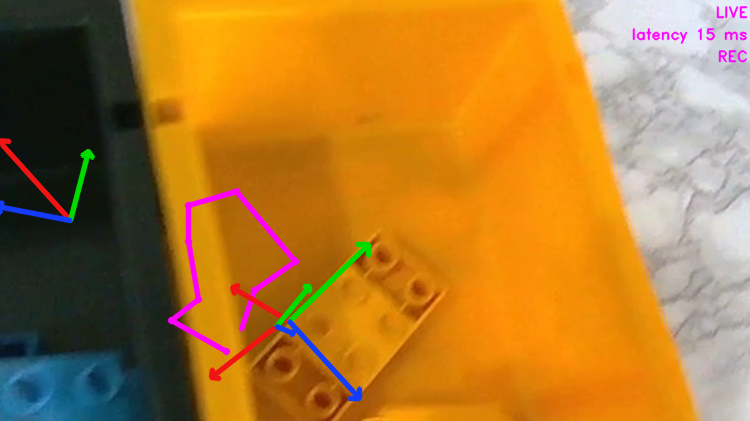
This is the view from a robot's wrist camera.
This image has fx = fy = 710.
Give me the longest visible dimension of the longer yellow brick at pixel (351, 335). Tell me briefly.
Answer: Somewhere around 63 mm.
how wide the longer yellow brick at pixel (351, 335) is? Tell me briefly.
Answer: 32 mm or so.
